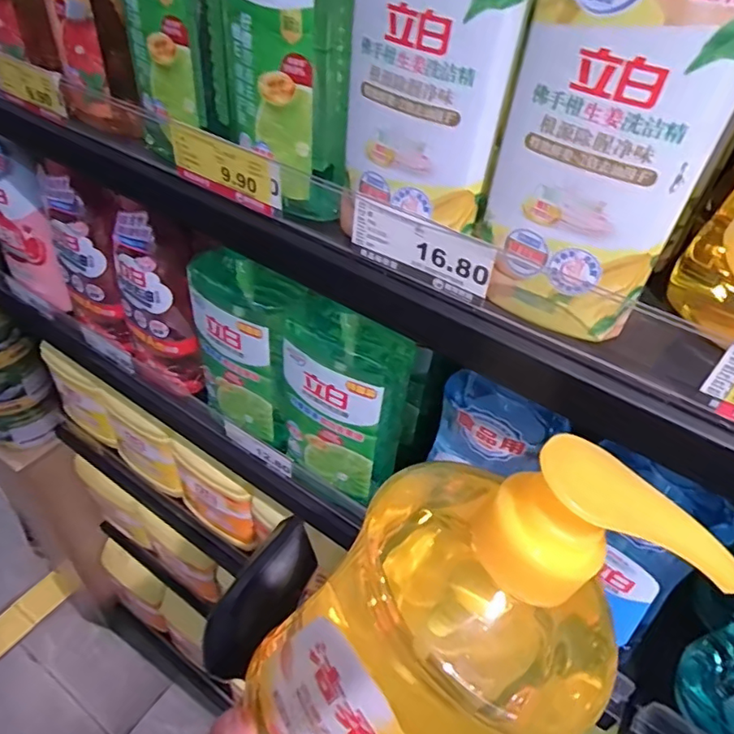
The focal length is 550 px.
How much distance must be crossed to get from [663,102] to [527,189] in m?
0.068

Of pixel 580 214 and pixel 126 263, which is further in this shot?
pixel 126 263

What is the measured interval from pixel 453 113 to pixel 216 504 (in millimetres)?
625

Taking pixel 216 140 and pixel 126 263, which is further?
pixel 126 263

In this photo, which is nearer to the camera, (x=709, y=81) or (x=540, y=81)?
(x=709, y=81)

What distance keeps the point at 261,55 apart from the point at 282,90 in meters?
0.022

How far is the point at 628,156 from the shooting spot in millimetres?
239

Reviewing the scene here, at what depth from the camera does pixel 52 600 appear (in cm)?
153.4

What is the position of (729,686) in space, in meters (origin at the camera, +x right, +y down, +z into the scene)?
(0.263, 0.232, 0.397)

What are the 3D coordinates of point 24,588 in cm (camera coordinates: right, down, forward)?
(-95.0, 61.4, 151.7)

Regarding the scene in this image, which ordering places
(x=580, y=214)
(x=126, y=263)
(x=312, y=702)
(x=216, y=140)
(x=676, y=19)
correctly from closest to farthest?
(x=676, y=19) → (x=312, y=702) → (x=580, y=214) → (x=216, y=140) → (x=126, y=263)

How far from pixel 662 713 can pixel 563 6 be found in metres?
0.497

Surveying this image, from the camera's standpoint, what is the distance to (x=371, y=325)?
0.447 meters

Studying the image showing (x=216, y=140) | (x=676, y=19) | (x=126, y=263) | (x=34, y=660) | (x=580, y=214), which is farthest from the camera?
(x=34, y=660)

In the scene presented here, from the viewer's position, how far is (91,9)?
37.9cm

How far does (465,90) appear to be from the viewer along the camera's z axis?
26.6 cm

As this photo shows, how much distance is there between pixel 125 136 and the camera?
446 mm

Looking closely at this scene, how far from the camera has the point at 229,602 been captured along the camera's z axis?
1.083ft

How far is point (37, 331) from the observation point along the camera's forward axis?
0.851 metres

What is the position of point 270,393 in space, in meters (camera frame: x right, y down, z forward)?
(-0.093, 0.025, 0.527)

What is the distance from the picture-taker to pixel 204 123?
38.5 centimetres

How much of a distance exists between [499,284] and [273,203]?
0.519 feet

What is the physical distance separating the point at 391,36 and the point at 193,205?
1.404ft
